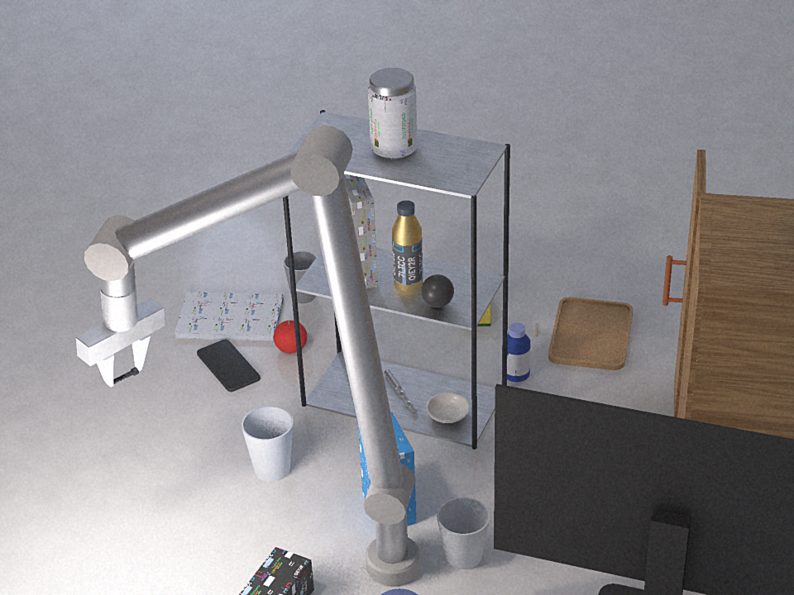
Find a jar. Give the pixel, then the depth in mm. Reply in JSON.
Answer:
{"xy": [392, 113], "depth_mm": 2501}

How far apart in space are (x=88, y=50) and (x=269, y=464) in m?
1.721

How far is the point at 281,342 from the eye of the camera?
2984 mm

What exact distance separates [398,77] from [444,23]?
1.631m

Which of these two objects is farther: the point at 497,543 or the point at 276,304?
the point at 276,304

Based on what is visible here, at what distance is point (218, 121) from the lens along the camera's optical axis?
12.225 feet

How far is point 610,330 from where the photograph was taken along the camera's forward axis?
3.038 m

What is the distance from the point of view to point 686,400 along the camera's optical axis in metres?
2.454

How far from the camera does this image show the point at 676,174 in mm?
3479

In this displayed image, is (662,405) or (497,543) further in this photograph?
(662,405)

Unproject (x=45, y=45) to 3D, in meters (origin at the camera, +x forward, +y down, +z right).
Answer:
(4.063, -0.656, -0.916)

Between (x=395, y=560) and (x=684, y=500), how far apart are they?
0.520 meters

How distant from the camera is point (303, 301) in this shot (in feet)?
10.302

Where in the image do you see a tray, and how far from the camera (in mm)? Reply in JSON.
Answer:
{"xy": [590, 333], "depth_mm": 3034}

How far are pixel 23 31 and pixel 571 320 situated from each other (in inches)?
73.19

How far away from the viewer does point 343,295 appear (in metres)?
2.210

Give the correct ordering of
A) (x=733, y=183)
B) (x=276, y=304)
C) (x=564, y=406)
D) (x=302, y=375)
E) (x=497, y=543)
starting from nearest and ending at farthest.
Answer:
1. (x=564, y=406)
2. (x=497, y=543)
3. (x=302, y=375)
4. (x=276, y=304)
5. (x=733, y=183)

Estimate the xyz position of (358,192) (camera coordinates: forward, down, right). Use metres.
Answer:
(2.633, -0.176, -0.065)

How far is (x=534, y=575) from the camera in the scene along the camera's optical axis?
2542 millimetres
